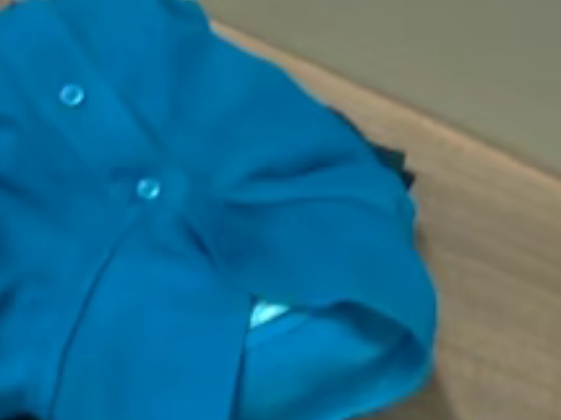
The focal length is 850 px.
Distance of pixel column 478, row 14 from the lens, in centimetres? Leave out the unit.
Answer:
53.9
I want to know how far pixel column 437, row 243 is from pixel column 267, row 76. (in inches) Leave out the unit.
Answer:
6.7
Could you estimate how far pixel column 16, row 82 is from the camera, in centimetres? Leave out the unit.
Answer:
42.6
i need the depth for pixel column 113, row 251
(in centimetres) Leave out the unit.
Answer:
38.5
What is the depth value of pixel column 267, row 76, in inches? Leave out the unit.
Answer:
17.7
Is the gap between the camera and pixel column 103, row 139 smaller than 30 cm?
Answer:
No
